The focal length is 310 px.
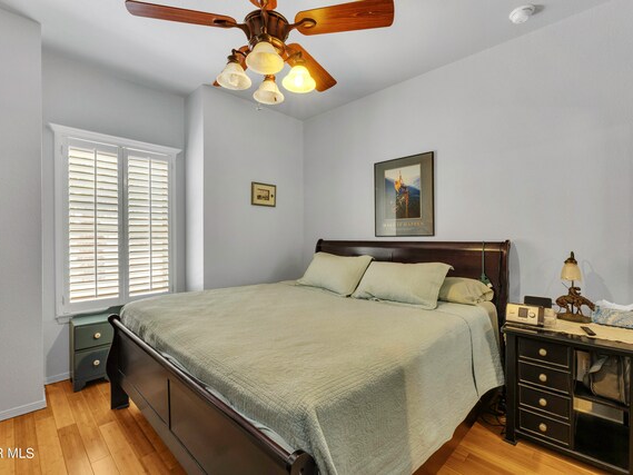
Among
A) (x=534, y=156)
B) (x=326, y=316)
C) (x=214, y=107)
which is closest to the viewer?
(x=326, y=316)

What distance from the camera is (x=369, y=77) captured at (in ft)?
10.0

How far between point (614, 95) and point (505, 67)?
0.76m

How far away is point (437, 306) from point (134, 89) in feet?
11.7

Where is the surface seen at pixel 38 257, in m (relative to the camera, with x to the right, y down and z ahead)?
(-2.13, 0.15, 2.34)

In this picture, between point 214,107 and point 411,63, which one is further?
point 214,107

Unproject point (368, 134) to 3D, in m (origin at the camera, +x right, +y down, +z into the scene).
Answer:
(0.57, -1.15, 3.45)

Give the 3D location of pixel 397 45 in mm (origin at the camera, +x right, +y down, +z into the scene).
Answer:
(654, -1560, 2527)

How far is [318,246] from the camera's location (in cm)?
388

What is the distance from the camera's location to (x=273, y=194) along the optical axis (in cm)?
392

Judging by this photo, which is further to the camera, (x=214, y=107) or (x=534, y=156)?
(x=214, y=107)

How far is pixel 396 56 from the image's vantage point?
2692mm

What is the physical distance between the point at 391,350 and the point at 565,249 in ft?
5.62

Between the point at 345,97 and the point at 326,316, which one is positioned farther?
the point at 345,97

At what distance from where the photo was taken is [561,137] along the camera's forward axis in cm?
226

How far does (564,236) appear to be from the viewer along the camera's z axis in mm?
2244

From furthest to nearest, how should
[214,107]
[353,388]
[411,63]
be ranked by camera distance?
[214,107] > [411,63] > [353,388]

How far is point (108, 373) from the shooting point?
2.26m

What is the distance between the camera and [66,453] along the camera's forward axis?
71.9 inches

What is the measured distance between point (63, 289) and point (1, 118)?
142cm

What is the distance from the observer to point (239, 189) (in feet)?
11.8

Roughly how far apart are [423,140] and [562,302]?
1748 mm

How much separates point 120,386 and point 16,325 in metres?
0.88
